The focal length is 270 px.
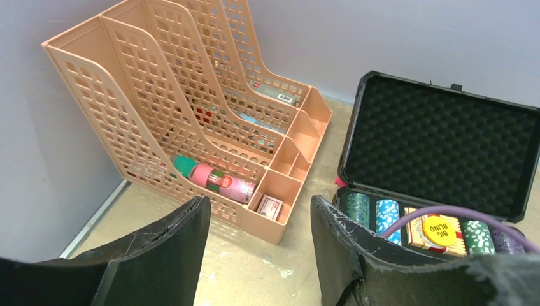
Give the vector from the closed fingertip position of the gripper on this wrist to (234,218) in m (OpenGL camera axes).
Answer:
(-0.060, -0.080, -0.313)

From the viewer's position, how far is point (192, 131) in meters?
0.465

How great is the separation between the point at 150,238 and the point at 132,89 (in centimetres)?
41.5

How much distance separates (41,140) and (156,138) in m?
0.185

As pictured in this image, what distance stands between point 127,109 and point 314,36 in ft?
1.503

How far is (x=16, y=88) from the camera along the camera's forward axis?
31.9cm

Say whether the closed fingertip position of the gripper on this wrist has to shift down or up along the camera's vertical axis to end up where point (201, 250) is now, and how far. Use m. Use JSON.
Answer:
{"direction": "down", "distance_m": 0.020}

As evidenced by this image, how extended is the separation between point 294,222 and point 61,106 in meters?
0.401

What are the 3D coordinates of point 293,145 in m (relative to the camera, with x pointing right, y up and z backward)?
(0.036, 0.019, -0.505)

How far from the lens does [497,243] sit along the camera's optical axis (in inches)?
17.84

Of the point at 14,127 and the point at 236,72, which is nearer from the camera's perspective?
the point at 14,127

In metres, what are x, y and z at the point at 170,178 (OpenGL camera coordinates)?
(-0.164, -0.036, -0.435)

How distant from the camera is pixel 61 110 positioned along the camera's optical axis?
0.379 m

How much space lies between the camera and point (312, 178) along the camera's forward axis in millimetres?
560

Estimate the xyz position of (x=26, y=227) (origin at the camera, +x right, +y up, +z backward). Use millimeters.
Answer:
(-350, -101, -383)

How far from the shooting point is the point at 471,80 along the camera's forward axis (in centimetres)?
58.6

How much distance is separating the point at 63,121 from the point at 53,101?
0.034m

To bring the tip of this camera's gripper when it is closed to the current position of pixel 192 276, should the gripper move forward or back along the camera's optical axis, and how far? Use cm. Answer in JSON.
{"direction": "back", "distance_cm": 3.3}

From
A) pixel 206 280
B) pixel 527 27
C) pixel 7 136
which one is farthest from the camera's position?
pixel 527 27

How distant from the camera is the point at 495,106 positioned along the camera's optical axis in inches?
19.11

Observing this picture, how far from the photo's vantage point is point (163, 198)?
1.633ft

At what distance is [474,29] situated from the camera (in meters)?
0.517

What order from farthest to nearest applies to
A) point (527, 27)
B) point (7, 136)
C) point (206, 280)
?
point (527, 27)
point (206, 280)
point (7, 136)

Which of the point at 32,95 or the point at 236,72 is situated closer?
the point at 32,95

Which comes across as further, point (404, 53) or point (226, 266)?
point (404, 53)

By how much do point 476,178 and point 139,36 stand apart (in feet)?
1.968

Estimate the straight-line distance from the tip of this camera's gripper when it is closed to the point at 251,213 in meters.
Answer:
0.271
